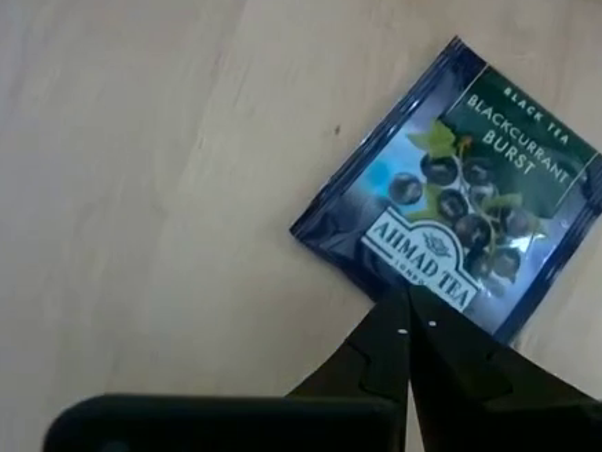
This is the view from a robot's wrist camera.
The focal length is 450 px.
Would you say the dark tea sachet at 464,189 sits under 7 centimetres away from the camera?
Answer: no
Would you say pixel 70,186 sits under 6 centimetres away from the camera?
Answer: no
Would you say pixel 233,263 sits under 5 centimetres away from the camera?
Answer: no
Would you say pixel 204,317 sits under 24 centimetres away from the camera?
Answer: yes
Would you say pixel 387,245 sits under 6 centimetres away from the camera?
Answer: no
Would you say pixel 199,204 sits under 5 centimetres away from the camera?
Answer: no
